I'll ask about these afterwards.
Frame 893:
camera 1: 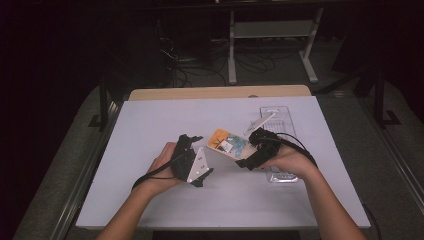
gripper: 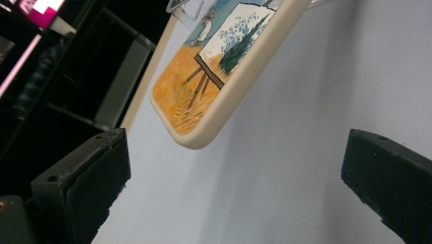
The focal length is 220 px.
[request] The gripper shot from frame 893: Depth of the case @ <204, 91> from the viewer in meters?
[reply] 0.112 m.
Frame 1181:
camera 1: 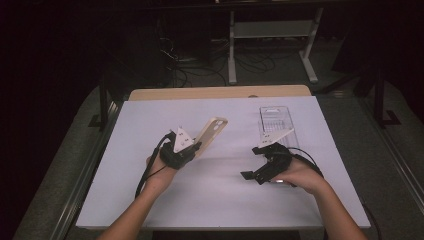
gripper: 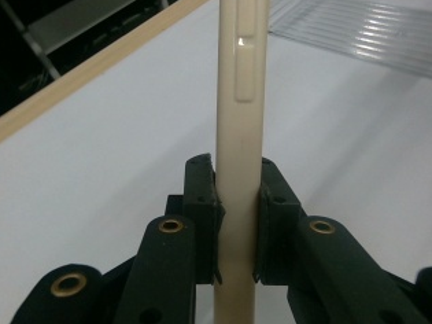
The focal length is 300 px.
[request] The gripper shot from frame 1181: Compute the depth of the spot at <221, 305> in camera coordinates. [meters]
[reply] 0.091 m.
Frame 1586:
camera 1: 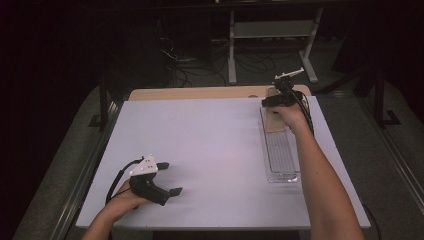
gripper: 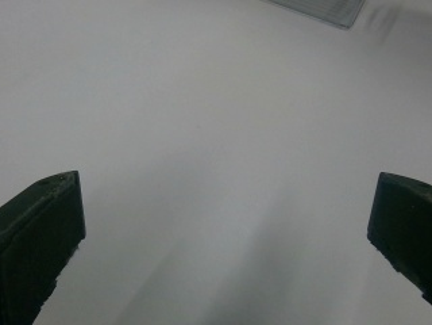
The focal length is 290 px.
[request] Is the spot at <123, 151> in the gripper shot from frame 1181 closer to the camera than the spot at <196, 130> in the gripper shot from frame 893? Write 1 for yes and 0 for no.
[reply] 0
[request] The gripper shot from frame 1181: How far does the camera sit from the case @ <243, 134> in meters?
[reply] 0.083 m.
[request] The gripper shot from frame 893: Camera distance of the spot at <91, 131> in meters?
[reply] 1.517 m.
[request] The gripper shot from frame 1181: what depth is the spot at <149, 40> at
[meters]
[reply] 0.407 m.
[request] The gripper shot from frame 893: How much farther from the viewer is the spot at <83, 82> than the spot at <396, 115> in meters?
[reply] 1.432 m.
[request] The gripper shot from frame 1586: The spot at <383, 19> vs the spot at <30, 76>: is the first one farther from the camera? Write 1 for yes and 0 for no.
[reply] 1
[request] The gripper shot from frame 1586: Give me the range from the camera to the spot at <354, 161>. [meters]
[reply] 0.194 m.
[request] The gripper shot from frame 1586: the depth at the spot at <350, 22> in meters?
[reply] 0.310 m.
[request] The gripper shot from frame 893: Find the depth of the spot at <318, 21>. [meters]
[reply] 0.215 m.
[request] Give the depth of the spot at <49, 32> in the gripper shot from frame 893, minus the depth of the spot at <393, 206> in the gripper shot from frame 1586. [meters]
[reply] 1.233 m.
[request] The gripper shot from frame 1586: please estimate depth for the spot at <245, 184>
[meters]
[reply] 0.171 m.
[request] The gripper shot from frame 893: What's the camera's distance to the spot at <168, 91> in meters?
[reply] 0.142 m.
